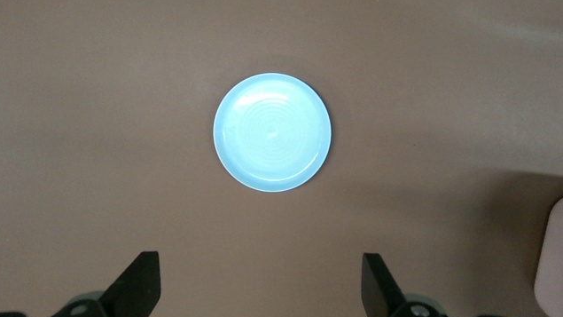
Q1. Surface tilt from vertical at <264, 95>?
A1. approx. 83 degrees

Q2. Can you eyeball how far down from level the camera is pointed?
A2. approx. 80 degrees

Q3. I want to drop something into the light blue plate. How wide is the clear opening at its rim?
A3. approx. 7 inches

